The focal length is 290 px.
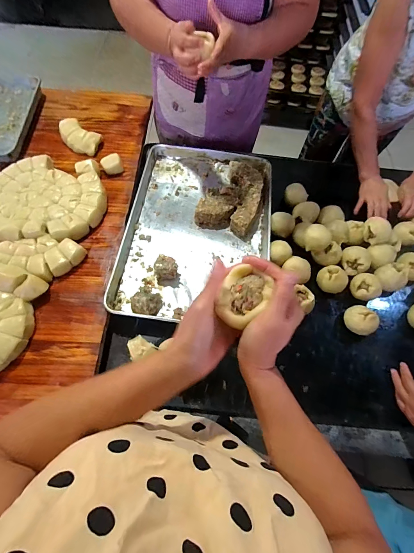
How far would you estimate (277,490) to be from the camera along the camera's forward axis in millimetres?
266

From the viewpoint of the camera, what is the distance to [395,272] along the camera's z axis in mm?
776

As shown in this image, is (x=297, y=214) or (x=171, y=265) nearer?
(x=171, y=265)

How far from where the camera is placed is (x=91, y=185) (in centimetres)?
83.6

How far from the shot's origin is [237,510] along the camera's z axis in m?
0.230

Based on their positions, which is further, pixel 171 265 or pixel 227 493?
pixel 171 265

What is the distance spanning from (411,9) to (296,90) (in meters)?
1.524

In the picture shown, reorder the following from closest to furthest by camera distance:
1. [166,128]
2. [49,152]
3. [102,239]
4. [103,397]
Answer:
[103,397] < [102,239] < [49,152] < [166,128]

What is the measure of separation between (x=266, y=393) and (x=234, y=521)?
129mm

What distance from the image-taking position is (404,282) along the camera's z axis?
30.89 inches

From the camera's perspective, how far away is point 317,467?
0.312m

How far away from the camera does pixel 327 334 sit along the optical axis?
0.748 m

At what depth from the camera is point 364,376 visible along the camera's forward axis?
0.707m

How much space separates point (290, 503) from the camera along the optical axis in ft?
0.839

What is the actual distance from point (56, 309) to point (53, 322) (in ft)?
0.101

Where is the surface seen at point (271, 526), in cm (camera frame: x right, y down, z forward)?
(5.0, 19.4, 22.7)

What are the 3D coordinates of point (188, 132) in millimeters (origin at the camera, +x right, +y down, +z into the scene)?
(-65, -519, 1050)

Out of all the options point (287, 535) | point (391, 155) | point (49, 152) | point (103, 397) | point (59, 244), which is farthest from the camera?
point (391, 155)

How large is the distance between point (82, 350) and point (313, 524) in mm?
564

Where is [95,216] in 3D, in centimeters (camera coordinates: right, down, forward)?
(-31.1, -16.6, 81.1)

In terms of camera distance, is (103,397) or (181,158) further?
(181,158)

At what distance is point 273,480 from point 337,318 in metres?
0.567

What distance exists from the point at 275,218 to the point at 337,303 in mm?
293
